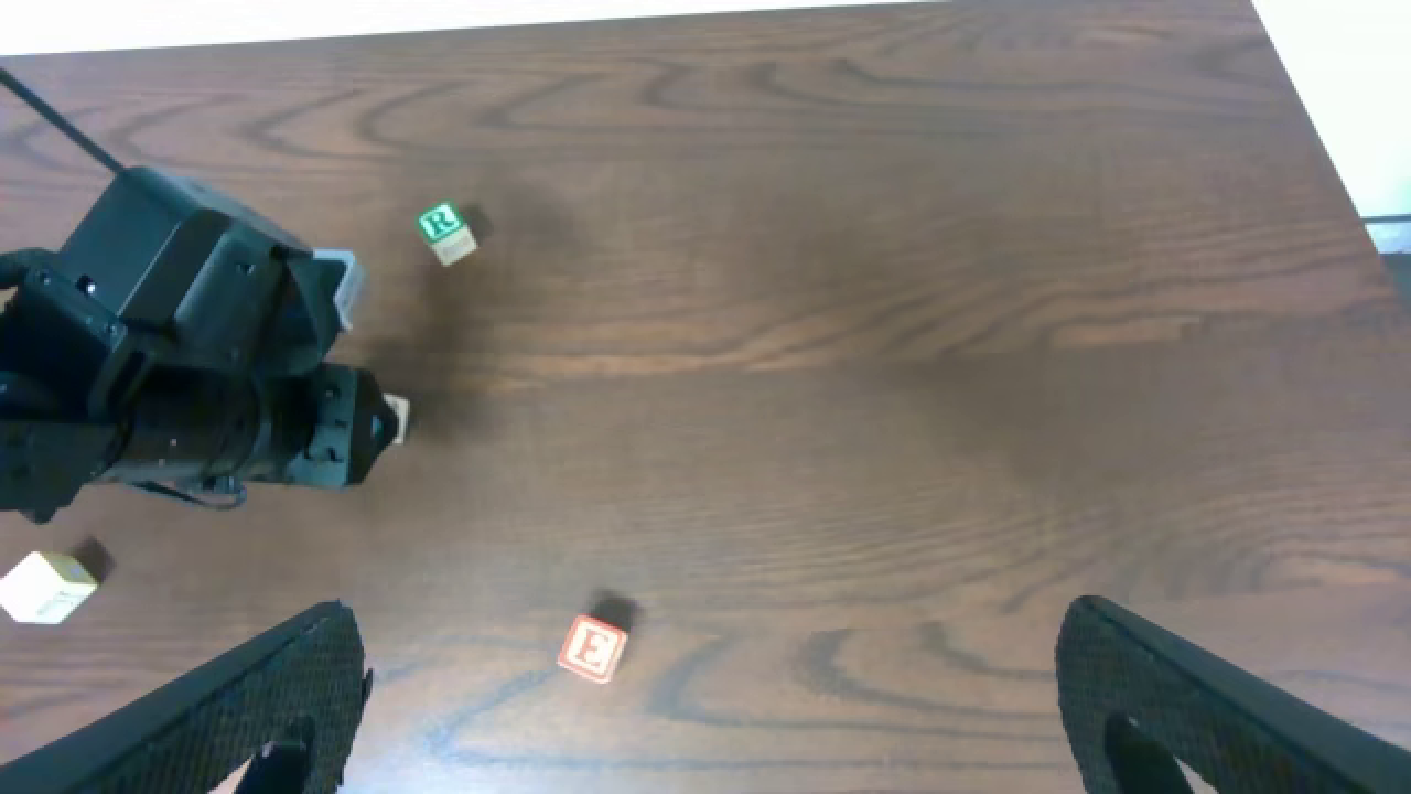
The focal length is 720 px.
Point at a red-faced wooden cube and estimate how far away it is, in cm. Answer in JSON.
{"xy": [596, 642], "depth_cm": 41.9}
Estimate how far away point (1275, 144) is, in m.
0.59
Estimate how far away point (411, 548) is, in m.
0.47
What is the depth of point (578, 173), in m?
0.58
